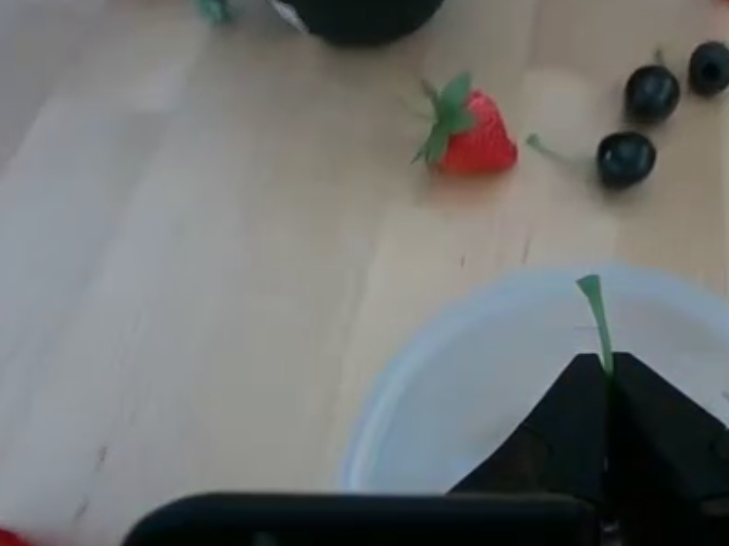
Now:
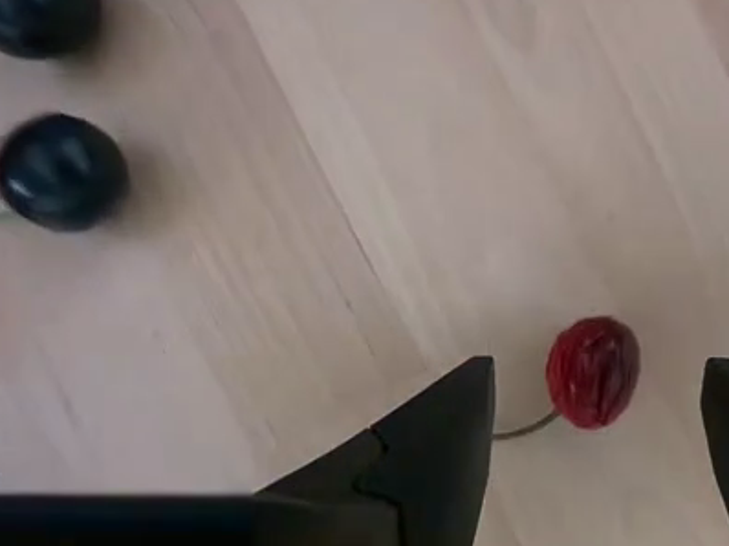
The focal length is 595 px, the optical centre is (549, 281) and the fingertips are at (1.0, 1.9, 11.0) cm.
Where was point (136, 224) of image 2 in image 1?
[626, 205]
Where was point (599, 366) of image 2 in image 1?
out of view
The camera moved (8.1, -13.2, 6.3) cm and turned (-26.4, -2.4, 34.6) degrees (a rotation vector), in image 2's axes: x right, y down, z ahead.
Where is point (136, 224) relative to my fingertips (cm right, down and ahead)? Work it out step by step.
Same point in image 1: (626, 205)
Lens distortion: small
Corrected for the turn = (626, 205) rotated by (26.4, 2.4, -34.6) degrees = (507, -146)
Parallax in x = 507 - 136 = 371 px
Pixels from centre = 507 - 549 = -42 px
Depth = (focal length * move right - pixels from centre * move ahead) / parallax = (595 * 8.1 - (-42) * 6.3) / 371 = (4819.5 - (-264.6)) / 371 = 5084.1 / 371 = 13.7 cm
Right of the camera = (x - centre x) * depth / focal length = (136 - 549) * 13.7 / 595 = -9.5 cm
Down from the camera = (y - centre y) * depth / focal length = (224 - 281) * 13.7 / 595 = -1.3 cm
From the fingertips = (right, down, depth) - fingertips = (-9.5, -1.3, 13.7) - (1.0, 1.9, 11.0) = (-10.5, -3.2, 2.7) cm
Would closing now pinch that exact spot? no
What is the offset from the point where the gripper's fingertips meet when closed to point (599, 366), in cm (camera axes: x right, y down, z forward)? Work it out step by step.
Same point in image 1: out of view, so can't triangulate
Depth by eye ~ 12.0 cm
Right of the camera = (x - centre x) * depth / focal length = (599 - 549) * 12.0 / 595 = 1.0 cm
Down from the camera = (y - centre y) * depth / focal length = (366 - 281) * 12.0 / 595 = 1.7 cm
From the fingertips = (right, down, depth) - fingertips = (1.0, 1.7, 12.0) - (1.0, 1.9, 11.0) = (0.0, -0.2, 1.0) cm
Would closing now pinch that exact spot? maybe
